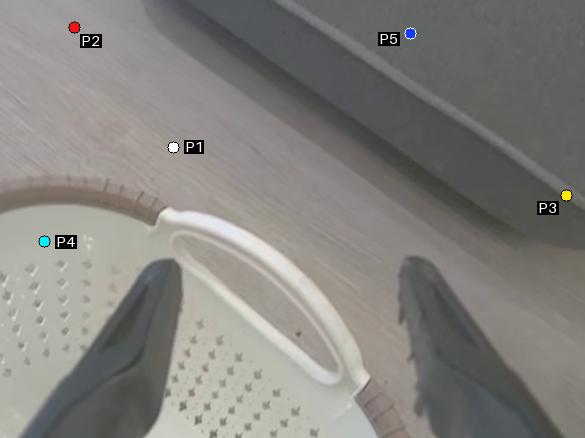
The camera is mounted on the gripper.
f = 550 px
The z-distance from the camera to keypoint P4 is 259 millimetres.
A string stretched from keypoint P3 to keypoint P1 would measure 327 millimetres.
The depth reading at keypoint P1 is 485 millimetres.
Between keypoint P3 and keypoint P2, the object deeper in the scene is keypoint P2.
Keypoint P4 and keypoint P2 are 351 millimetres apart.
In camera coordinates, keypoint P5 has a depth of 409 millimetres.
